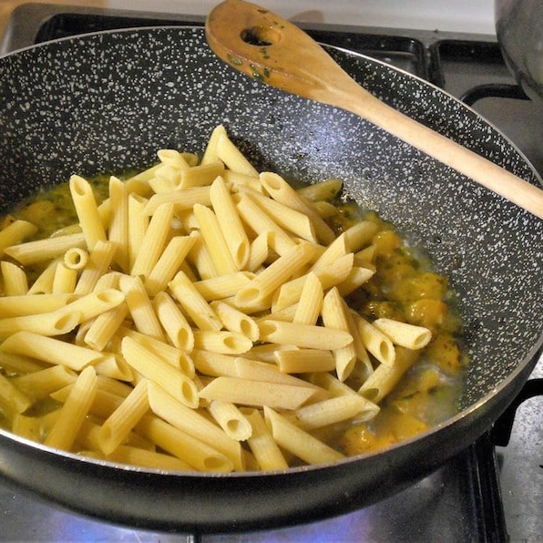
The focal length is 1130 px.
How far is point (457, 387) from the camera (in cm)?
49.8
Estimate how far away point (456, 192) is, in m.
0.545
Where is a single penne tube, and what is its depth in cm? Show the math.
Position in the image: (256, 393)
Opposite edges: (199, 391), (311, 396)
Span in pixels = sqrt((311 - 199)**2 + (396 - 391)**2) = 112 px
True span ~ 4.5 cm
Depth = focal length * true span / span in pixels = 1130 * 4.5 / 112 = 45.4 cm
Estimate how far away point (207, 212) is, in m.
0.522
